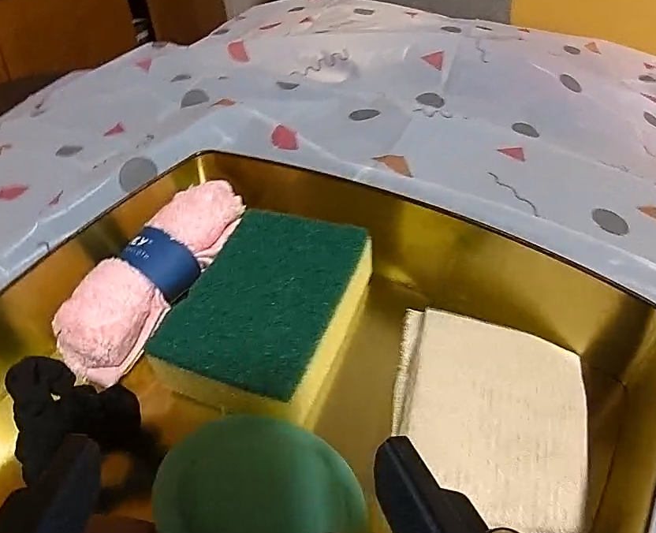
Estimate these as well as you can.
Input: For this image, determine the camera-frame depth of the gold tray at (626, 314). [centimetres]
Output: 19.0 centimetres
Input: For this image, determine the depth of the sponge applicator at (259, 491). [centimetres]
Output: 13.9 centimetres
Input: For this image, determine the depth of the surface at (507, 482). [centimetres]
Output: 15.4 centimetres
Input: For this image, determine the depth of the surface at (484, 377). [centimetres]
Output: 19.2 centimetres
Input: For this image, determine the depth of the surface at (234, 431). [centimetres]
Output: 15.9 centimetres
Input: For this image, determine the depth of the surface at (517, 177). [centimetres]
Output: 34.7 centimetres
